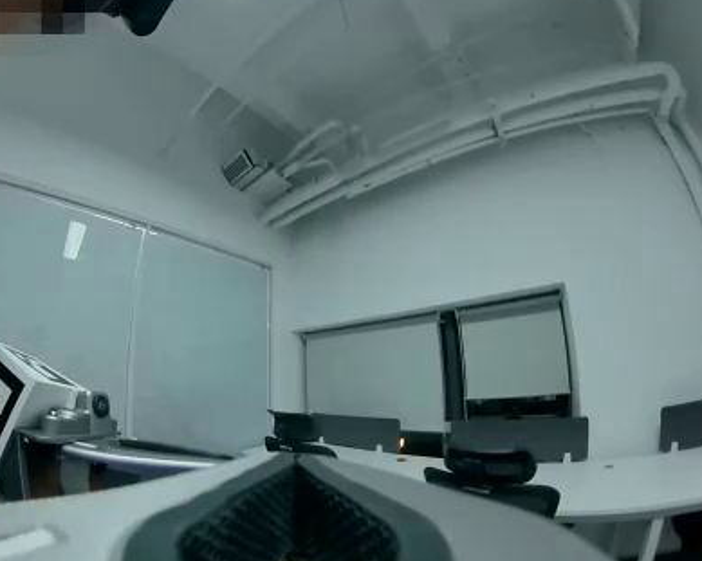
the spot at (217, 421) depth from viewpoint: 65.3 inches.
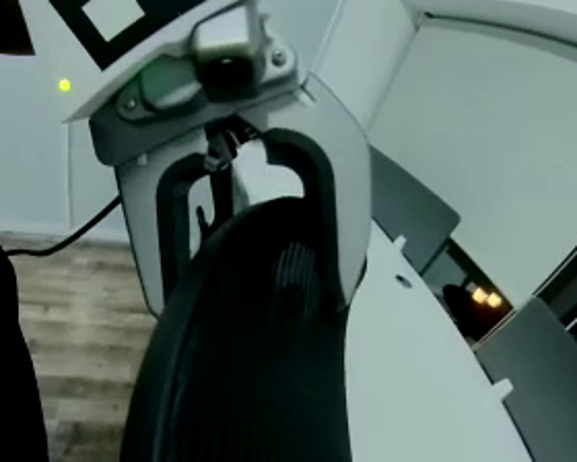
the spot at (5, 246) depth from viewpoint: 54.0 inches.
